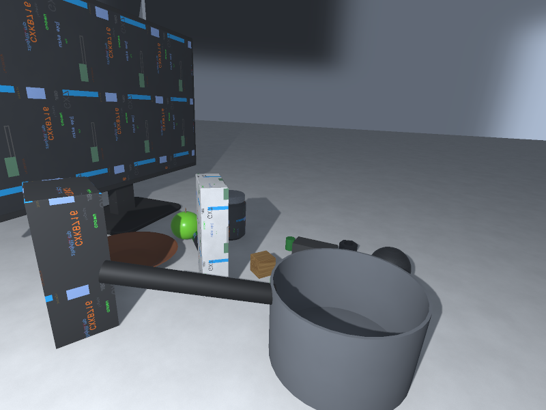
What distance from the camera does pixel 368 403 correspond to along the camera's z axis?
0.276 metres

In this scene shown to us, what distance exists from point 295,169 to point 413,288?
1101 mm

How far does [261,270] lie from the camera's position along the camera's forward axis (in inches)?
19.71

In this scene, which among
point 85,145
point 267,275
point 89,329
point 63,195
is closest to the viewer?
point 63,195

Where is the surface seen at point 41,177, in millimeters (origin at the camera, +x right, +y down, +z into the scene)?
(-407, -49, 529)

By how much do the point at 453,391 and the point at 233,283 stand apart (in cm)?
25.9

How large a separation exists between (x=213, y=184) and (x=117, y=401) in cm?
25.9

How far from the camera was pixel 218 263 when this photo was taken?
437 millimetres

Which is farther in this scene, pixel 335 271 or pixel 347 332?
pixel 335 271

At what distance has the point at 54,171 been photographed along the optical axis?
54.8 cm

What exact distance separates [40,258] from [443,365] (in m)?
0.457

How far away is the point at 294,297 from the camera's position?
41.1 centimetres

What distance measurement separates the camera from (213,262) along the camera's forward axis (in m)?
0.433

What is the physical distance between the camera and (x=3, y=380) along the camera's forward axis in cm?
30.2

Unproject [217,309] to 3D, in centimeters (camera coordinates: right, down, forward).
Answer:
(-7.9, 14.7, 42.4)

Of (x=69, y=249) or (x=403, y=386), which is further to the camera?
(x=69, y=249)

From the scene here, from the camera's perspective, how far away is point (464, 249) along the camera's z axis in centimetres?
65.4
